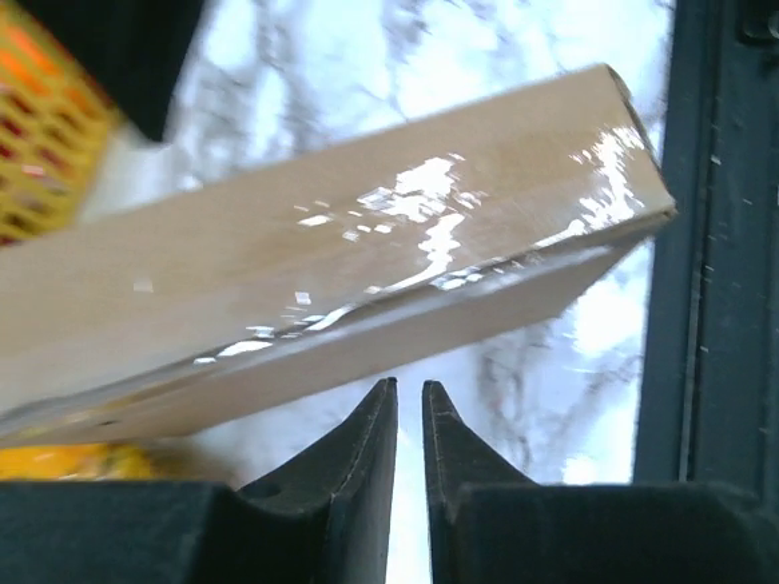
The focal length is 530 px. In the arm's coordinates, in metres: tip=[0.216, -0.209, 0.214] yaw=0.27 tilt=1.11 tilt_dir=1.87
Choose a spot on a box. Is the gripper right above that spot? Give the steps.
Box: pixel (265, 287)
Spot straight below the gripper: (441, 425)
Offset right in the image ~ -0.049 m
Offset up in the image ~ 0.035 m
Image right, in the arm's axes = (cos(yaw), sin(yaw)) = (cos(0.27), sin(0.27)) = (0.964, 0.267)
Image up, in the arm's axes = (-sin(yaw), cos(yaw)) = (-0.267, 0.964)
Move = offset right * image right + offset up * image up = -0.049 * (0.964, 0.267) + 0.035 * (-0.267, 0.964) = (-0.057, 0.021) m
Target = tip + move = (0.216, -0.209) + (-0.057, 0.021) = (0.159, -0.188) m
Length of the move = sqrt((-0.057)**2 + 0.021**2) = 0.061 m
Lined up (within 0.02 m)? 0.061 >= 0.02, so no
